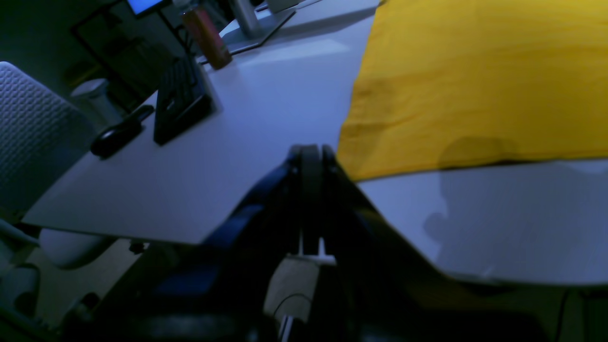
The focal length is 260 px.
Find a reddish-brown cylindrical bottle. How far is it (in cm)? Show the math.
Location: (206, 35)
Opposite edges: (192, 37), (213, 25)
Span in the image = sqrt((213 - 192)^2 + (37 - 25)^2) = 24 px
True span ≈ 5.5 cm
Distance from the camera = focal length * true span / span in the image = 260 * 5.5 / 24 = 59.6 cm
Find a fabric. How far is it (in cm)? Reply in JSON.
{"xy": [475, 86], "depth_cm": 24.4}
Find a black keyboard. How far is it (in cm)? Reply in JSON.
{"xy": [181, 99], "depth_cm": 47.7}
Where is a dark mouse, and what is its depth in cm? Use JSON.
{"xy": [117, 135], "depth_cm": 52.0}
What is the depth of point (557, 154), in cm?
17.5
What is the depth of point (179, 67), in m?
0.65
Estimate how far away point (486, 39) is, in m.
0.28
